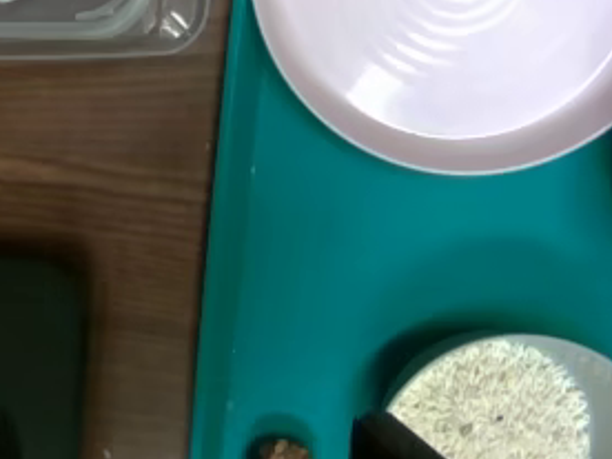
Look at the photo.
Question: How far back from the lens is pixel 304,205? Tell me briefly.
Answer: 342mm from the camera.

Question: Checking: how far is pixel 96,417 from my camera right now? Tell me briefly.
Answer: Maybe 353mm.

Question: Need depth of pixel 493,16 from the camera. Tell me briefly.
Answer: Estimated at 333mm.

Question: Determine the distance from pixel 318,14 to pixel 96,417. Tell me briefly.
Answer: About 222mm.

Question: Length of the straight line joining pixel 304,205 and pixel 493,16? Tell me briefly.
Answer: roughly 119mm

Question: Can you tell how far pixel 318,14 is from the camera? Tell me briefly.
Answer: Close to 325mm.

